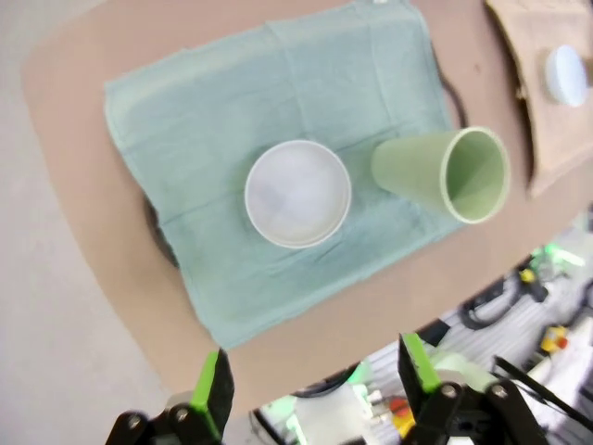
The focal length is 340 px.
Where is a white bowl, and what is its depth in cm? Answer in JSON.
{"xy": [299, 187], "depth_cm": 38.9}
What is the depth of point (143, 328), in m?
0.389
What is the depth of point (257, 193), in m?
0.376
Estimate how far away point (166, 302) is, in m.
0.393
